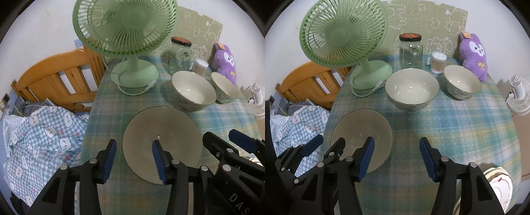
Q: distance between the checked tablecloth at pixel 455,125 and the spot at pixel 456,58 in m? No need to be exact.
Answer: 0.37
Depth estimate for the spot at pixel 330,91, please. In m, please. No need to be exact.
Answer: 0.58
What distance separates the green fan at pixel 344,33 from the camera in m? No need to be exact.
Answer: 0.13
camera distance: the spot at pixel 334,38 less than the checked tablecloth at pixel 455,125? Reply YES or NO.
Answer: YES
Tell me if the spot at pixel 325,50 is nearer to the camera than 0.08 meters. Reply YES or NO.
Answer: NO
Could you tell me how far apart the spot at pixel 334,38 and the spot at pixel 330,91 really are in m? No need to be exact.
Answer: 0.55
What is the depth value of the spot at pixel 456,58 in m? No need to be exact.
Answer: 0.39
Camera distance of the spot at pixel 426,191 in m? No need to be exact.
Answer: 0.16
